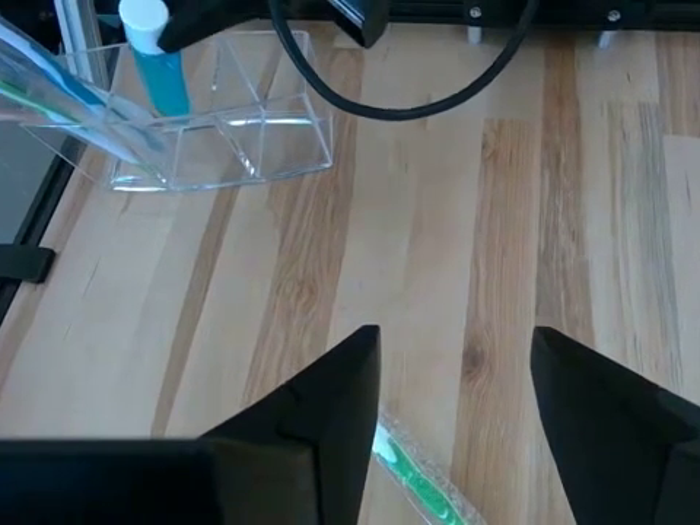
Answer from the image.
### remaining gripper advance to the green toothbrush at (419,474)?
~4.3 inches

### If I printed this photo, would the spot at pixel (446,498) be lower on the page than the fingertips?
yes

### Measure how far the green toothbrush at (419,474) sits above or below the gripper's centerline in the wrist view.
5.8 inches down

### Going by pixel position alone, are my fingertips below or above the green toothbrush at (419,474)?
above

